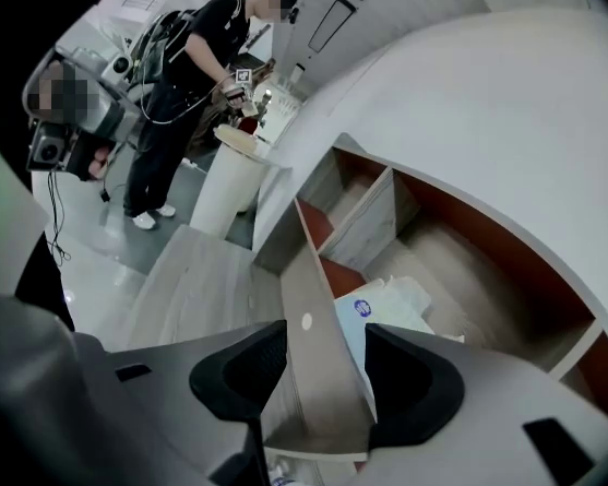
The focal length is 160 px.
pixel of the pack - [386, 305]
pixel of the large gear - not in frame
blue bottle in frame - no
